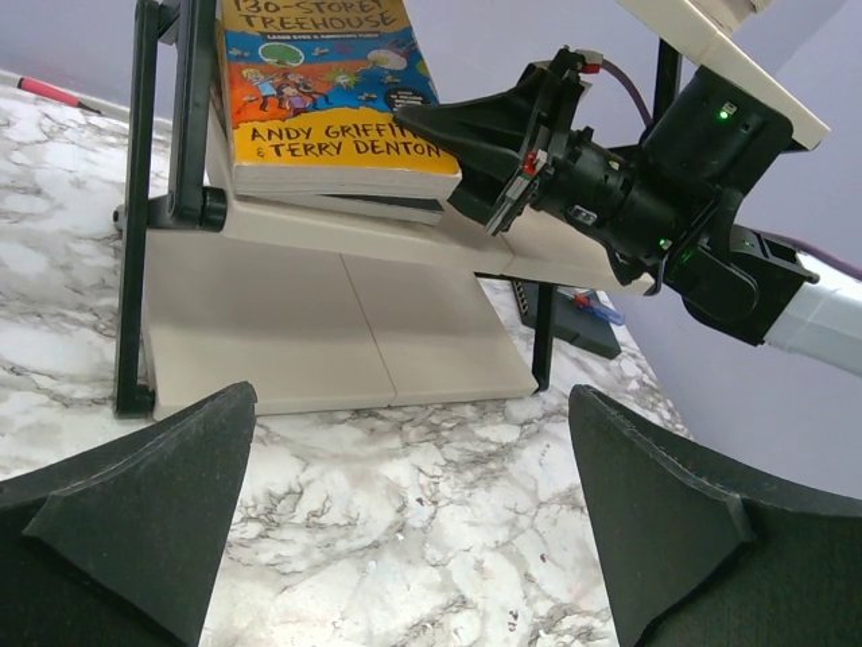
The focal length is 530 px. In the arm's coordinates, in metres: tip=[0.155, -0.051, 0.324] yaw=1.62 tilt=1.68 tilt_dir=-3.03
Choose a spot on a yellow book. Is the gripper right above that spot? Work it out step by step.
Yellow book: pixel (315, 73)
Spot straight below the gripper: below the image
Error right in the image: about -0.063 m
Error up in the image: about 0.256 m
Image right, in the arm's axes = (cos(yaw), sin(yaw)) = (cos(1.62), sin(1.62)) = (-0.049, 0.999)
Image up, in the arm's axes = (-sin(yaw), cos(yaw)) = (-0.999, -0.049)
Move = error right * image right + error up * image up = -0.063 * (-0.049, 0.999) + 0.256 * (-0.999, -0.049) = (-0.253, -0.075) m
Goal = tip + move = (0.155, -0.051) + (-0.253, -0.075) = (-0.098, -0.126) m
Distance to move = sqrt((-0.253)^2 + (-0.075)^2) = 0.264 m
Lined up (within 0.02 m)? 0.264 >= 0.02, so no
